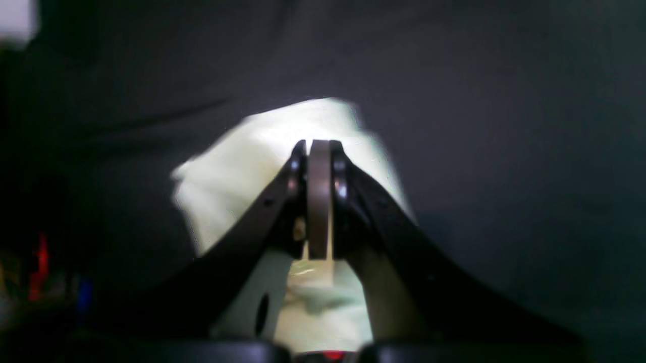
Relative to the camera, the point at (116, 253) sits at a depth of 0.387 m.
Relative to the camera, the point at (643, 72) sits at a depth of 0.165 m.
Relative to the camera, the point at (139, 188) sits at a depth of 0.347 m.
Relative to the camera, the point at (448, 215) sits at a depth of 0.216 m.
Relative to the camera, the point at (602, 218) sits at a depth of 0.182 m.
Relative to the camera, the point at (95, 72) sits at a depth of 0.347 m.
